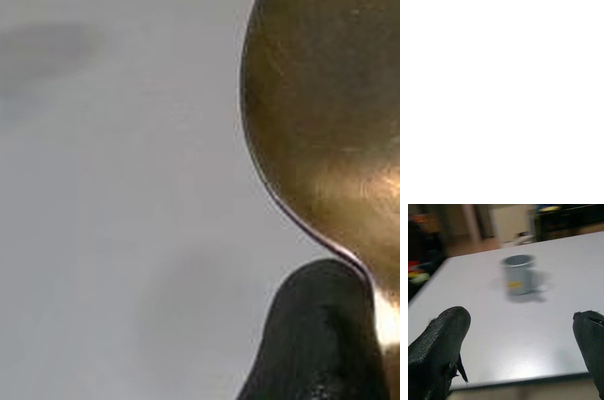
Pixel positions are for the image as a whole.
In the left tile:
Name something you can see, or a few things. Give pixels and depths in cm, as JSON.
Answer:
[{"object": "gold spoon", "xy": [397, 91], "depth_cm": 11.1}]

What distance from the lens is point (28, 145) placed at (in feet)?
1.251

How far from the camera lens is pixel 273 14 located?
119mm

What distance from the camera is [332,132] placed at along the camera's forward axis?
11.3cm

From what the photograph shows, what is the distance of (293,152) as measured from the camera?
0.114 metres

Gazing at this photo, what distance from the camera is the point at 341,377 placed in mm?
69

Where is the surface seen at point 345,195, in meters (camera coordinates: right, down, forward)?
(0.021, -0.001, 0.110)

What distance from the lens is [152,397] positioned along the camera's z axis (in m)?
0.241

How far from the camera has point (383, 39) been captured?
11.3 centimetres

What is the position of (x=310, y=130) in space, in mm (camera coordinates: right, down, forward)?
(16, -10, 114)

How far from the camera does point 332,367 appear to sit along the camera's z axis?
2.78 inches
